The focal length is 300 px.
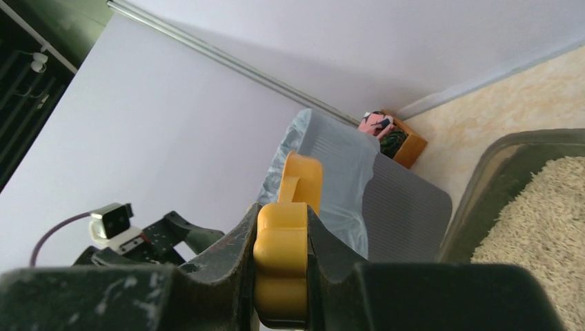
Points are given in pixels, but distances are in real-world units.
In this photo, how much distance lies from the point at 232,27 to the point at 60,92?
7.738 ft

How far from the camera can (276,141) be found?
1013mm

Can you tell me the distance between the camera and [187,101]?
0.958m

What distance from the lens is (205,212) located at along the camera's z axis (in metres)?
0.939

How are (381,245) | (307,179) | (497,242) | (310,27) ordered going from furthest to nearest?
(310,27), (381,245), (497,242), (307,179)

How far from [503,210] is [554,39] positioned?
313 millimetres

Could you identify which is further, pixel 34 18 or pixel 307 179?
pixel 34 18

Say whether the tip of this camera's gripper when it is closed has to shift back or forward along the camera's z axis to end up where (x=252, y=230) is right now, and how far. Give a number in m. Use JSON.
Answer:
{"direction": "back", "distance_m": 0.037}

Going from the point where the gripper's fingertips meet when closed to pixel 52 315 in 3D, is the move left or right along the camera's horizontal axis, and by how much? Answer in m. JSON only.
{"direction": "left", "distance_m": 0.021}

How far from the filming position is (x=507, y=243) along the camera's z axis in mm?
361

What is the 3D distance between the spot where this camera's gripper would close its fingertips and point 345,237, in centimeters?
32.7

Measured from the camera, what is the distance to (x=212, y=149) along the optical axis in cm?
96.2

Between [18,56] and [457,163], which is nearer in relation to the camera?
[457,163]

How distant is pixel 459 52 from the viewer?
1.934 ft

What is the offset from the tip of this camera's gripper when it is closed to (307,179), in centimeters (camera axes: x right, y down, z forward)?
(1.4, -1.2, 6.4)

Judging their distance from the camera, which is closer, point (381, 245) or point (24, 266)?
point (381, 245)

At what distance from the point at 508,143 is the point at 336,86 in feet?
2.072

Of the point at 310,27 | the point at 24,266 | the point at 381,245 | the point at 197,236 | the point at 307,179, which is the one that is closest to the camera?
the point at 307,179

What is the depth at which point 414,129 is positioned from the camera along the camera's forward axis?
77.1 cm

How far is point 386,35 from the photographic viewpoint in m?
0.629

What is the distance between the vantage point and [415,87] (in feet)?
2.487

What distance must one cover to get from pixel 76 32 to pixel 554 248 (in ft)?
9.246

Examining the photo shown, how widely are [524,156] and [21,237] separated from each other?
45.50 inches

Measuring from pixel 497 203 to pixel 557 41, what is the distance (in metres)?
0.306

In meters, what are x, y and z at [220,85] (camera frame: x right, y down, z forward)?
(-0.239, -0.273, 0.986)

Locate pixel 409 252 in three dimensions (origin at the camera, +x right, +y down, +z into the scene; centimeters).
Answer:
(19.5, 14.3, 49.7)

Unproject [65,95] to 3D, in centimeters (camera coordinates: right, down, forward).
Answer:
(-67.7, -21.5, 88.0)
